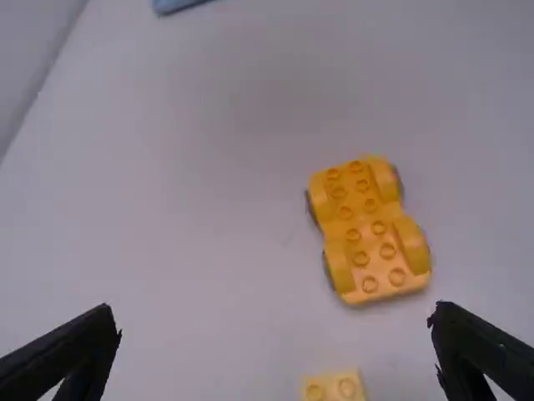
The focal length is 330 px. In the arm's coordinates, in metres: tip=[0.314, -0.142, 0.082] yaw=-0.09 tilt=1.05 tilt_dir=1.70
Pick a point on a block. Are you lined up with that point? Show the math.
Block: at (334, 388)
Where the gripper would land if lowered straight down: (349, 362)
Offset right in the picture ≈ -0.006 m
Offset up in the picture ≈ -0.014 m
Picture right, in the arm's axes = (cos(yaw), sin(yaw)) = (cos(-0.09), sin(-0.09)) = (0.996, -0.090)
Picture up, in the arm's axes = (-sin(yaw), cos(yaw)) = (0.090, 0.996)
Move = offset right × picture right + offset up × picture up = -0.006 × (0.996, -0.090) + (-0.014) × (0.090, 0.996) = (-0.007, -0.013) m
Target = tip + move = (0.314, -0.142) + (-0.007, -0.013) = (0.307, -0.155) m
Length of the move = √((-0.007)² + (-0.013)²) = 0.015 m
Lined up (within 0.02 m)? 0.015 < 0.02, so yes
